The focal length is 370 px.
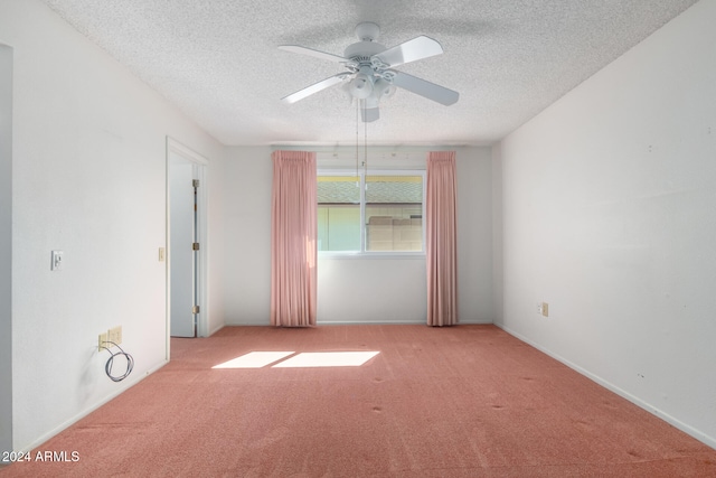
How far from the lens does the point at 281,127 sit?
4055mm

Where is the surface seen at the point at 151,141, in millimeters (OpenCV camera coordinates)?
(-1747, -824, 3105)

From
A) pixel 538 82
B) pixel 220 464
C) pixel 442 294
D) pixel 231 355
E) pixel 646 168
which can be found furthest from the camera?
pixel 442 294

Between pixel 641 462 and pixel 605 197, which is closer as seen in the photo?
pixel 641 462

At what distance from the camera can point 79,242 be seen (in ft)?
7.40

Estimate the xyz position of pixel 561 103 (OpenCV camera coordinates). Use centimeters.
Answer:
(183, -122, 331)

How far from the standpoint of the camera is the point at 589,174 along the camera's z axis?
295 cm

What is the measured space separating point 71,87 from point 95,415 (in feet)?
6.63

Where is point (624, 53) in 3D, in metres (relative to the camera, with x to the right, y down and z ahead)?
(1.83, -1.27, 2.52)

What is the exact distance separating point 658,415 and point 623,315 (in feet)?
2.11

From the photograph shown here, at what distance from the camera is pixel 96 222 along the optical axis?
2.41 m

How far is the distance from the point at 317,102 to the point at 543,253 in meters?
2.65

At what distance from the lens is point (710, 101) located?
1960 millimetres

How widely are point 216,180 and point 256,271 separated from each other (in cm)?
126

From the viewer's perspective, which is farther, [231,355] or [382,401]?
[231,355]

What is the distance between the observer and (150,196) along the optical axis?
3078 millimetres

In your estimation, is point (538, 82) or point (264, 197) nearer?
point (538, 82)

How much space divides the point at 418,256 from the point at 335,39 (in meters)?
3.13

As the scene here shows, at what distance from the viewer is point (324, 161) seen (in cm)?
492

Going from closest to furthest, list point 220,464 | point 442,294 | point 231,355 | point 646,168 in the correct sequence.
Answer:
point 220,464 < point 646,168 < point 231,355 < point 442,294

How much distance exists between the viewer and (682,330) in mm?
2125

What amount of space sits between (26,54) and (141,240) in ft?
4.70

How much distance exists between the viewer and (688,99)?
2088mm
